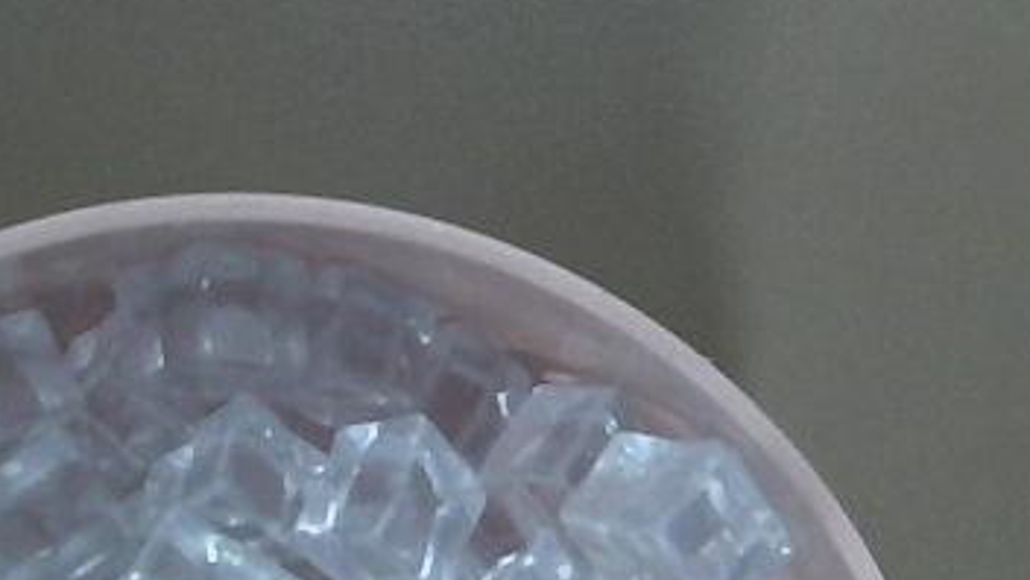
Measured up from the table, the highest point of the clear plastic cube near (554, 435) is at 7.2 centimeters.
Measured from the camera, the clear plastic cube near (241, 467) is 22.1 centimeters away.
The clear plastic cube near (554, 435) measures 1.6 centimeters across.
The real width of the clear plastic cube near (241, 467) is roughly 2.1 centimeters.
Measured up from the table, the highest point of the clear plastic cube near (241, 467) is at 5.8 centimeters.
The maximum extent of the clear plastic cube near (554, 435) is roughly 2.2 centimeters.
